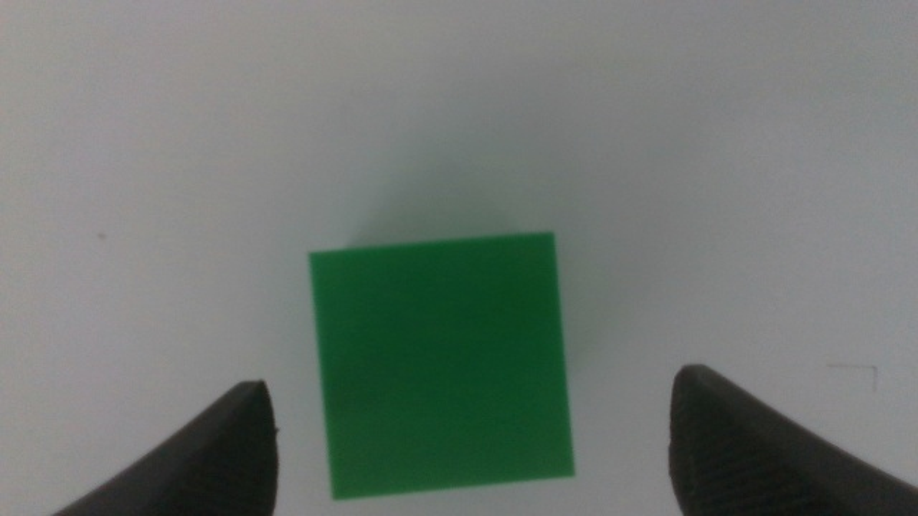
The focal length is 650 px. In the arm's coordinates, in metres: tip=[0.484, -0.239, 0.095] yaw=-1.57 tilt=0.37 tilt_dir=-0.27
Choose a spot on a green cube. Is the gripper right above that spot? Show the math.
Green cube: at (438, 310)
Spot straight below the gripper: (461, 387)
Error right in the image ≈ -0.005 m
Error up in the image ≈ 0.019 m
Image right, in the arm's axes = (cos(yaw), sin(yaw)) = (cos(-1.57), sin(-1.57)) = (0.001, -1.000)
Image up, in the arm's axes = (-sin(yaw), cos(yaw)) = (1.000, 0.001)
Move = error right × image right + error up × image up = -0.005 × (0.001, -1.000) + 0.019 × (1.000, 0.001) = (0.019, 0.005) m
Target = tip + move = (0.484, -0.239) + (0.019, 0.005) = (0.503, -0.234) m
Length of the move = √(0.019² + 0.005²) = 0.01965 m
Lined up (within 0.02 m)? 0.01965 < 0.02, so yes
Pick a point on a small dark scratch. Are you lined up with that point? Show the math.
Small dark scratch: at (839, 364)
Spot straight below the gripper: (461, 387)
Error right in the image ≈ 0.112 m
Error up in the image ≈ -0.004 m
Image right, in the arm's axes = (cos(yaw), sin(yaw)) = (cos(-1.57), sin(-1.57)) = (0.001, -1.000)
Image up, in the arm's axes = (-sin(yaw), cos(yaw)) = (1.000, 0.001)
Move = error right × image right + error up × image up = 0.112 × (0.001, -1.000) + (-0.004) × (1.000, 0.001) = (-0.004, -0.112) m
Target = tip + move = (0.484, -0.239) + (-0.004, -0.112) = (0.480, -0.351) m
Length of the move = √((-0.004)² + (-0.112)²) = 0.112 m
Lined up (within 0.02 m)? 0.112 ≥ 0.02, so no
